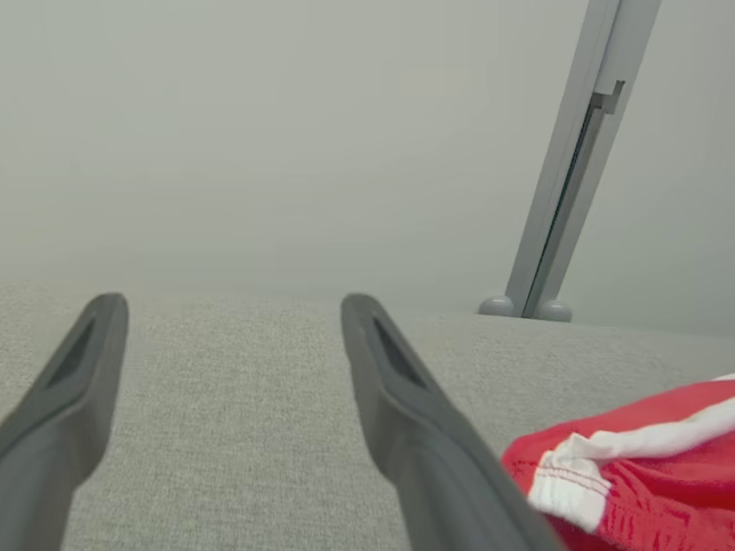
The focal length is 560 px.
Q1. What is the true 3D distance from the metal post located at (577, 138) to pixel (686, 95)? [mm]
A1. 111 millimetres

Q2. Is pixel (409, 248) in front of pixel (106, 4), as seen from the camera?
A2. no

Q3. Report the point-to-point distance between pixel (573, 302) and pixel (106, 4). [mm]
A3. 671 millimetres

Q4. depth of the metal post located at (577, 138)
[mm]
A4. 693 millimetres

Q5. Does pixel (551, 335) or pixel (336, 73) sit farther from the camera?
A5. pixel (336, 73)

